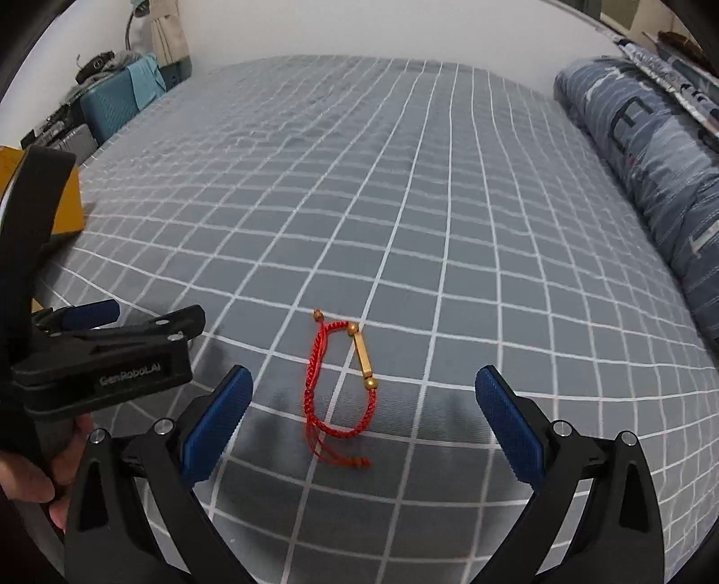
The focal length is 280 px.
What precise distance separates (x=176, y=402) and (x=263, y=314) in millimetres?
89

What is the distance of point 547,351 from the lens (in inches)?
6.82

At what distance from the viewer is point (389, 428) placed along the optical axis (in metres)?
0.142

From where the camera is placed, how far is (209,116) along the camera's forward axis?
481 millimetres

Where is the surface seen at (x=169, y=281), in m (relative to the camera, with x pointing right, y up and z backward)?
(-0.175, 0.010, -0.199)

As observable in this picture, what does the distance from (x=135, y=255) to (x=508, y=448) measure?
343mm

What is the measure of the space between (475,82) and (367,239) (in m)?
0.686

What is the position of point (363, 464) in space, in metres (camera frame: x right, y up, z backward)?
(-0.002, -0.092, -0.128)

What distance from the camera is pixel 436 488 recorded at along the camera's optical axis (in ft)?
0.394

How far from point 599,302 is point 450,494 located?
0.229m

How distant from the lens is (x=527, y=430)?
67 millimetres

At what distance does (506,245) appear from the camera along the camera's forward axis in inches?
9.71

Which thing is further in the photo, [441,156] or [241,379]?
[441,156]

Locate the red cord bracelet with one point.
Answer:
(339, 386)

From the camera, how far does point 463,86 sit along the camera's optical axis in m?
0.541

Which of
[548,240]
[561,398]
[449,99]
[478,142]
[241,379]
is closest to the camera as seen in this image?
[241,379]

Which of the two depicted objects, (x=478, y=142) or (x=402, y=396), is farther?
(x=478, y=142)

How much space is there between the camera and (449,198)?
0.961 feet
